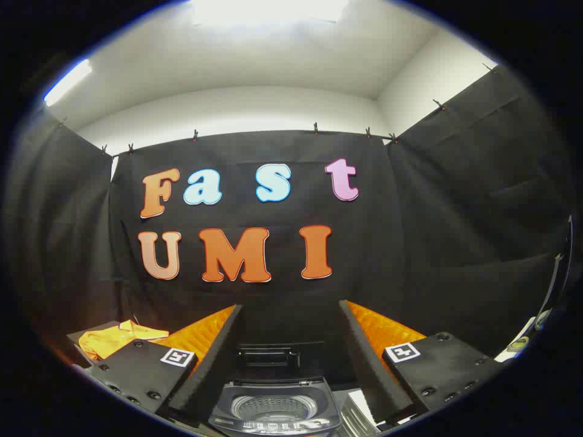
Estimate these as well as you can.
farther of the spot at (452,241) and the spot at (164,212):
the spot at (164,212)
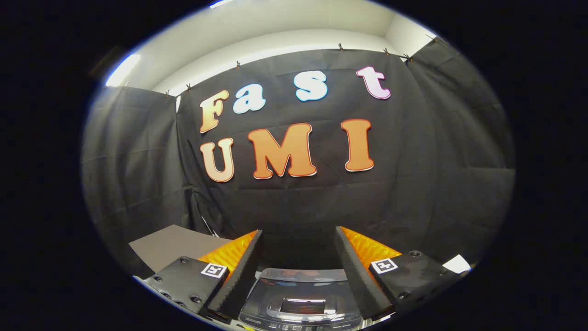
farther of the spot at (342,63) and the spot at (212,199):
the spot at (212,199)
